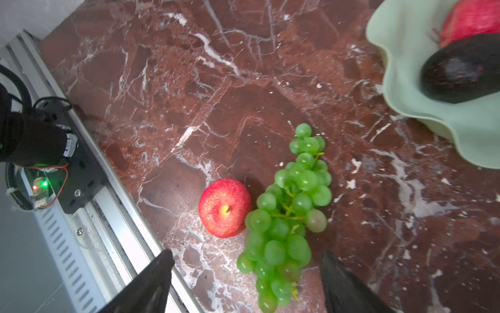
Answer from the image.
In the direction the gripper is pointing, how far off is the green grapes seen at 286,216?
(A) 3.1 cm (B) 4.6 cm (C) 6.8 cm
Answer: C
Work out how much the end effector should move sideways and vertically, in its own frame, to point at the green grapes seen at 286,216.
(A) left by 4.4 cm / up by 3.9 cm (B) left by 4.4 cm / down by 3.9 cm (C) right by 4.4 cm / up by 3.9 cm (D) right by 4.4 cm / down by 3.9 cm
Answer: D
